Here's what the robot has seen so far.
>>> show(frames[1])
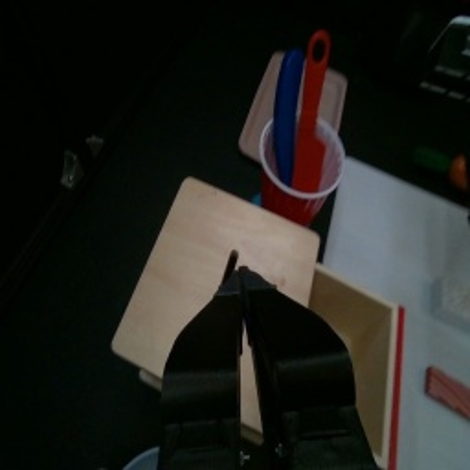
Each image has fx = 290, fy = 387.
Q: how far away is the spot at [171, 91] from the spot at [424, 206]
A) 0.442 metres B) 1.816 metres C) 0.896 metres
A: A
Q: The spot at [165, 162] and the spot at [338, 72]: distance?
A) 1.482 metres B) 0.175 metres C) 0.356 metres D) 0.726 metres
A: C
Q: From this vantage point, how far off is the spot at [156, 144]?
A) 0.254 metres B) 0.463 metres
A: B
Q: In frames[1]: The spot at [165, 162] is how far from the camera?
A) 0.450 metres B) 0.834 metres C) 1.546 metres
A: A
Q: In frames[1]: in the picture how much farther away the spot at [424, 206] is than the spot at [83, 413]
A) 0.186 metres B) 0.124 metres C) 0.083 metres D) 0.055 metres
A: B
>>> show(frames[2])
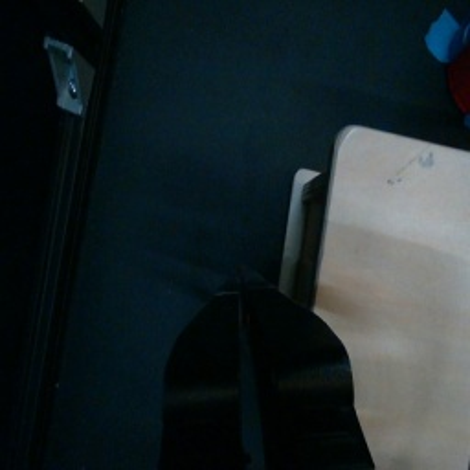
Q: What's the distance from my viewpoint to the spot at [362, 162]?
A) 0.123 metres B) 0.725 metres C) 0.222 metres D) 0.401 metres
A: A
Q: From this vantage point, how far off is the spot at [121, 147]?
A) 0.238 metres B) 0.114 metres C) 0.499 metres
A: A
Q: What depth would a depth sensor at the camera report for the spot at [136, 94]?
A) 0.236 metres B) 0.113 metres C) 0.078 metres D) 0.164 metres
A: A
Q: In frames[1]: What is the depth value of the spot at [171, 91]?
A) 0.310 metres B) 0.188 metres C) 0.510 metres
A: C
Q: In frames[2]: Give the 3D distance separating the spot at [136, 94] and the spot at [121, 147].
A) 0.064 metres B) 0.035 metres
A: B
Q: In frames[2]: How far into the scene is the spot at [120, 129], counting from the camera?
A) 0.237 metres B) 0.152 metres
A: A
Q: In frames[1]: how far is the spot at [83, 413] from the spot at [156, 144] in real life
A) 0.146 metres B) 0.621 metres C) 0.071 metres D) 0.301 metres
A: D
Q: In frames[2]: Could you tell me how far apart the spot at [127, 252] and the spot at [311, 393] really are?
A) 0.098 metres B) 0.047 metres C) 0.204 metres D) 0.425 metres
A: C
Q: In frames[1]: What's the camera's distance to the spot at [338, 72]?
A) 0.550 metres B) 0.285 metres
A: A
